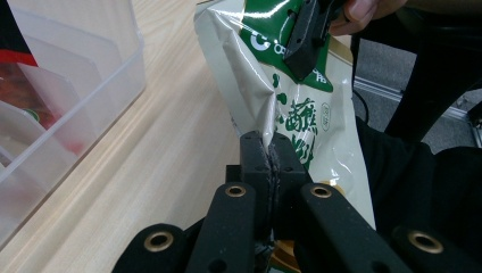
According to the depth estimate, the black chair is 0.279m from the camera.
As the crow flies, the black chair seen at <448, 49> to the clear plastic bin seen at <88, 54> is 0.373m.
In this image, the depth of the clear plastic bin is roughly 0.204m.
